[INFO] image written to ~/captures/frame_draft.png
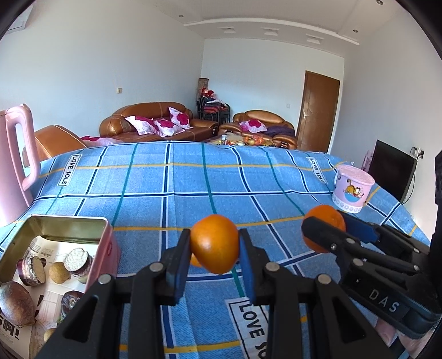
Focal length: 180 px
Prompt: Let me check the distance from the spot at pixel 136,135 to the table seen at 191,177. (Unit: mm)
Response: Close to 1936 millimeters.

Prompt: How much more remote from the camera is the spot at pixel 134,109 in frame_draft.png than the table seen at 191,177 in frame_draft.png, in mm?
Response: 1945 millimeters more distance.

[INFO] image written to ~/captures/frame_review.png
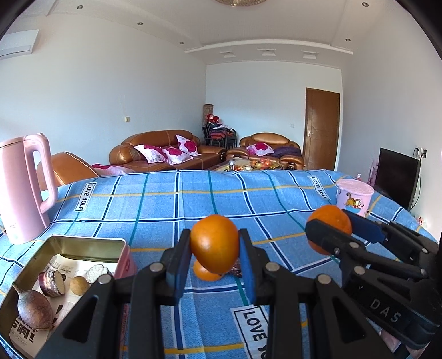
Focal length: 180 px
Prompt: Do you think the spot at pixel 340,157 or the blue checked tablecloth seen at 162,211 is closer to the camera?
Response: Looks like the blue checked tablecloth seen at 162,211.

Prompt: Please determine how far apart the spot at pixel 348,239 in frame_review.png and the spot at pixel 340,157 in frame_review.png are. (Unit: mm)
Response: Somewhere around 4488 millimeters.

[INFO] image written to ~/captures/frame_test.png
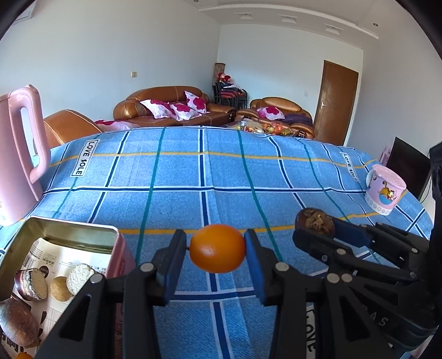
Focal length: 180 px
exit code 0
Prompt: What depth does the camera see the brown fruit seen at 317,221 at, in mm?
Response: The camera is 131 millimeters from the brown fruit seen at 317,221.

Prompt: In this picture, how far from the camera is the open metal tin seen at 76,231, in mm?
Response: Depth: 131 millimeters.

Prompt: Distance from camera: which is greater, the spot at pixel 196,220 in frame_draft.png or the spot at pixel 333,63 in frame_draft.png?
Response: Probably the spot at pixel 333,63 in frame_draft.png.

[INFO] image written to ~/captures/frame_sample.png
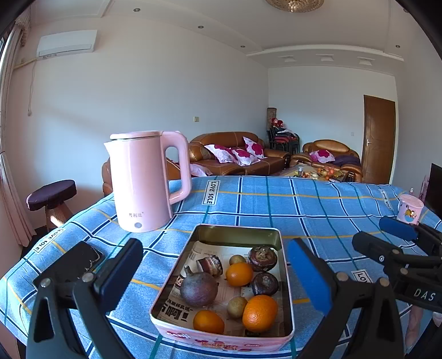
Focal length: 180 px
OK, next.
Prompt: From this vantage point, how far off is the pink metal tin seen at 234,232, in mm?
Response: Looks like 302 millimeters.

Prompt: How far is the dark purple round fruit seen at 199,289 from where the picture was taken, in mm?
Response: It's about 172 millimeters away.

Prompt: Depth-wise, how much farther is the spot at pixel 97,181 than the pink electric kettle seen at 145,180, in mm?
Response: Depth difference is 1435 millimeters.

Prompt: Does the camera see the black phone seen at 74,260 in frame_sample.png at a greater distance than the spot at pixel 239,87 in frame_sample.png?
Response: No

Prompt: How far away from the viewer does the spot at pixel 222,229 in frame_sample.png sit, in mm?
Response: Depth: 303 millimeters.

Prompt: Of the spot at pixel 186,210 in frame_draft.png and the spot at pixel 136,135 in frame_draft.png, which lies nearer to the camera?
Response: I'd say the spot at pixel 186,210 in frame_draft.png.

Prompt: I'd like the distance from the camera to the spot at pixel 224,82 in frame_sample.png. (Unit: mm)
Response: It's 3057 millimeters away.

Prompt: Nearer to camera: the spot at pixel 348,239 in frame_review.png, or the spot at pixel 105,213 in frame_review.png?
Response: The spot at pixel 348,239 in frame_review.png, by the look of it.

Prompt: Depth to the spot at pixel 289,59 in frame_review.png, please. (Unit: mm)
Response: Around 3263 millimeters.

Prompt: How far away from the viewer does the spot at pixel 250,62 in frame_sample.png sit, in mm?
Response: It's roughly 3549 millimeters from the lens.

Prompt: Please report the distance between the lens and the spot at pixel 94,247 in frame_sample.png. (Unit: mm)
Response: It's 265 millimeters away.

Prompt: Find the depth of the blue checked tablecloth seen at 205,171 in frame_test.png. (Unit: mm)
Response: 284 millimeters, roughly.

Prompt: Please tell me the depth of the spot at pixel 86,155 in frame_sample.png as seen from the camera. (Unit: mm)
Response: The spot at pixel 86,155 in frame_sample.png sits about 1610 millimeters away.

